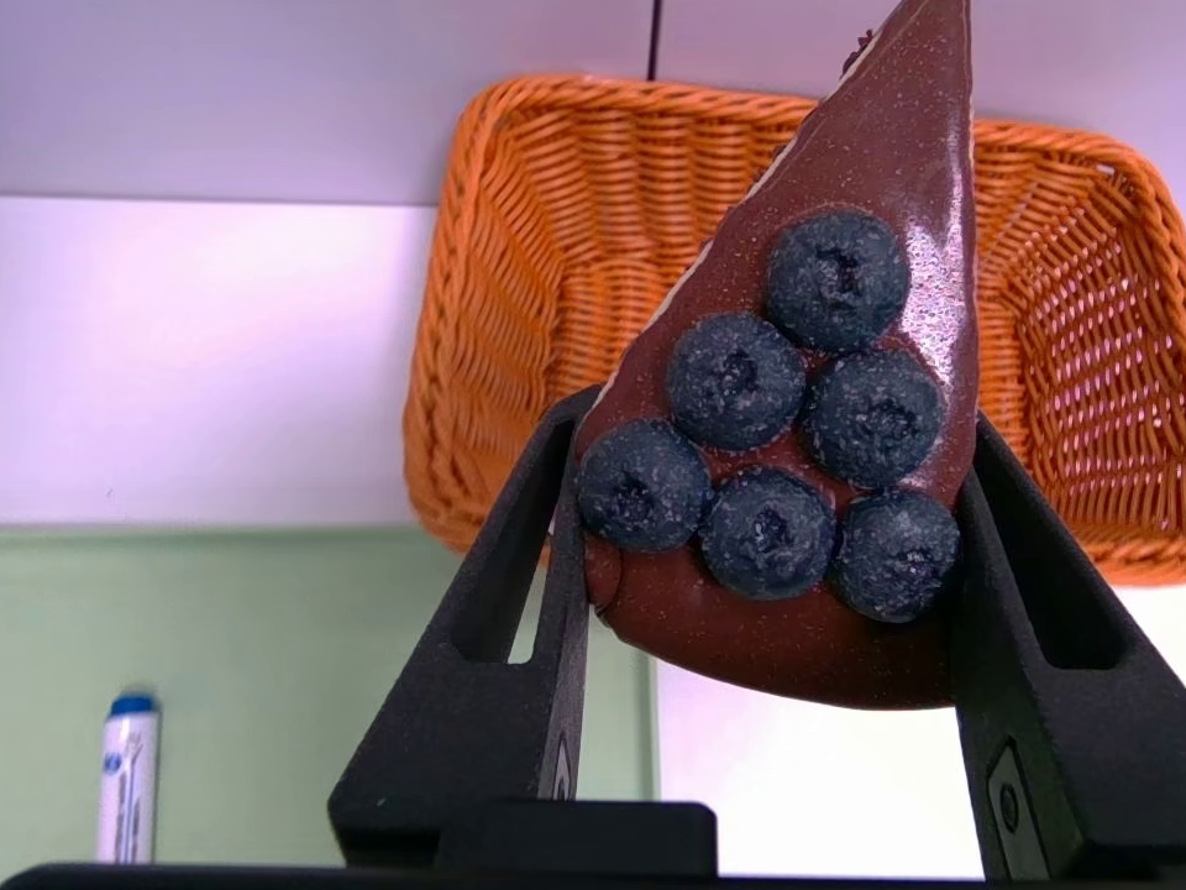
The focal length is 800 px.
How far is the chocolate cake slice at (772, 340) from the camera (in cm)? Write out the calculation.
Actual size: about 4.4 cm
Edge pixels: (646, 329), (976, 359)
Size in the image = sqrt((976 - 646)^2 + (359 - 329)^2) = 331 px
Depth = focal length * actual size / size in the image = 800 * 4.4 / 331 = 10.6 cm
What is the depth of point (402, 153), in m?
0.367
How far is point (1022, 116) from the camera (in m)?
0.361
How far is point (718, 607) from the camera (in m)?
0.110
